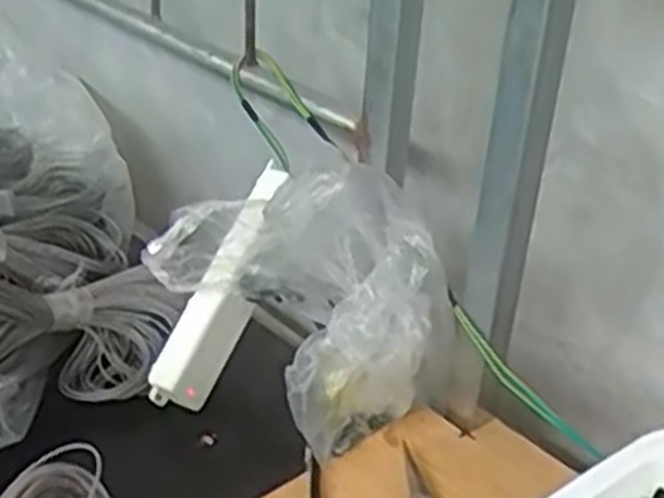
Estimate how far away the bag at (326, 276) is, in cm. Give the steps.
Edges: (212, 200), (402, 416)
Actual span ≈ 19.9 cm
Span in pixels = √((402 - 212)² + (416 - 200)²) = 288 px
Focal length ≈ 950 px
Depth = focal length · actual span / span in pixels = 950 · 19.9 / 288 = 65.6 cm
